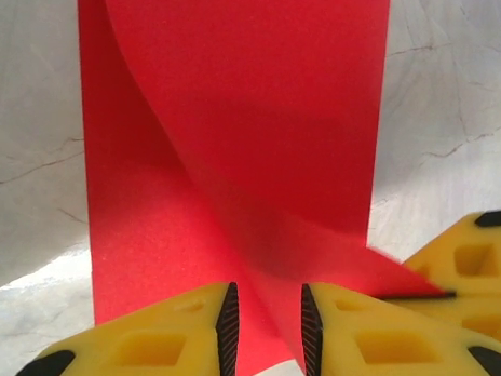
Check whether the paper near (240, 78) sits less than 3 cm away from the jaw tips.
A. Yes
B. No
B. No
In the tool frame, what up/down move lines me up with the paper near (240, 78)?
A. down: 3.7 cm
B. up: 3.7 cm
B. up: 3.7 cm
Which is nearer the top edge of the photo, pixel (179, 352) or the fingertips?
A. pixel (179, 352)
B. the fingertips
B. the fingertips
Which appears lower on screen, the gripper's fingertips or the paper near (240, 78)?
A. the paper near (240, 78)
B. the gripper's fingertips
B. the gripper's fingertips
